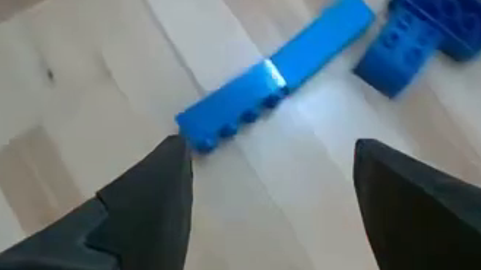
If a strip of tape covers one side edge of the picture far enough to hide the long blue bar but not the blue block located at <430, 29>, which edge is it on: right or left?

left

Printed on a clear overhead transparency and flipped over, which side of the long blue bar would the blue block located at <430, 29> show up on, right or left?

left

